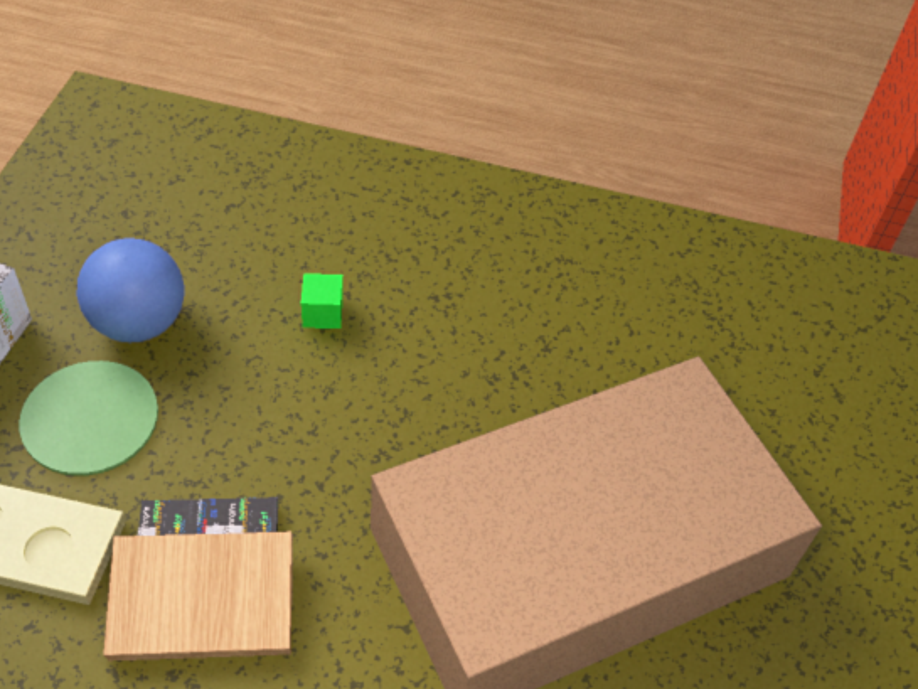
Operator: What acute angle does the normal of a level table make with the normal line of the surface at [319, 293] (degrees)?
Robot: 0
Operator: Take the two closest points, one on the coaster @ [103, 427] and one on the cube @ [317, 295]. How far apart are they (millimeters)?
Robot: 118
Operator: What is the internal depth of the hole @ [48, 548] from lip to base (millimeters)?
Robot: 4
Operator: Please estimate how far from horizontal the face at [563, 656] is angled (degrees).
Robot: 90
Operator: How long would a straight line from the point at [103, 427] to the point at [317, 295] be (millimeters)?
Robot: 176
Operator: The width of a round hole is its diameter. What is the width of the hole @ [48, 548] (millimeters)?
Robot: 30
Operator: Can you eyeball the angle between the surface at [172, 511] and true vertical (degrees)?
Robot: 90
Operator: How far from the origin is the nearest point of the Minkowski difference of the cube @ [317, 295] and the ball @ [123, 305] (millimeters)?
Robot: 84
